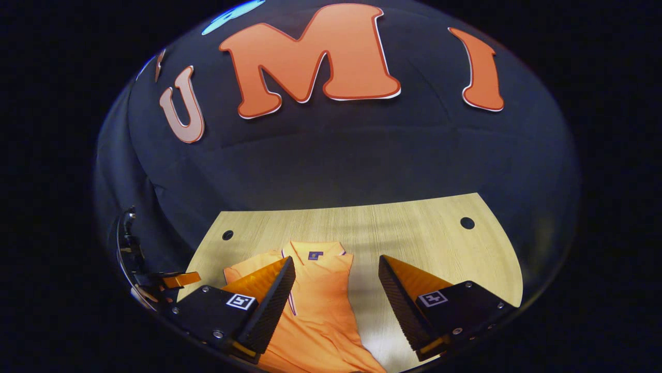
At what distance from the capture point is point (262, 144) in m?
0.393

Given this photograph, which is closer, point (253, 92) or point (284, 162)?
point (253, 92)

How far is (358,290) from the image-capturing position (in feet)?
1.037

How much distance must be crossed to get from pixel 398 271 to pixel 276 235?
0.470 metres

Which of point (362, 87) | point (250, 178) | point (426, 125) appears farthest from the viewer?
point (250, 178)

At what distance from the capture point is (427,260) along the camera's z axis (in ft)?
1.103

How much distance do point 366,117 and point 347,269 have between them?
402mm

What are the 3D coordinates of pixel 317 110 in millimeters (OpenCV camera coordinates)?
(-29, -195, 315)

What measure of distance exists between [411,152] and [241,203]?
643 millimetres

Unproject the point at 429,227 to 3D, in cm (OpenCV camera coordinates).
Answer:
(29.1, 12.2, 42.3)

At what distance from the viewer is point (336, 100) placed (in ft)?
0.963

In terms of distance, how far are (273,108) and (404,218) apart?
497 millimetres

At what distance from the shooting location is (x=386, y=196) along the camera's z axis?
51.5cm

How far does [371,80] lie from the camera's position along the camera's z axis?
0.811 feet

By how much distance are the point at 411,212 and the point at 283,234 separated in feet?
1.382

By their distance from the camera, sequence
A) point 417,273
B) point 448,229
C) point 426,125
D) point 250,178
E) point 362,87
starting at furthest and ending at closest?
1. point 250,178
2. point 448,229
3. point 426,125
4. point 362,87
5. point 417,273

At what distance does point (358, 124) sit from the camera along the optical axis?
0.334 meters

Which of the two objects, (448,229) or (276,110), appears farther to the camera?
(448,229)

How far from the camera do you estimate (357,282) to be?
336 mm

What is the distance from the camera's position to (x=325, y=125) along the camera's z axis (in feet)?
1.127

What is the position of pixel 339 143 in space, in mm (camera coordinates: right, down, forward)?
(19, -128, 379)

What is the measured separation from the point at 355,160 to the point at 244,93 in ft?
1.097

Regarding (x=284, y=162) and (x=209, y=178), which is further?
(x=209, y=178)
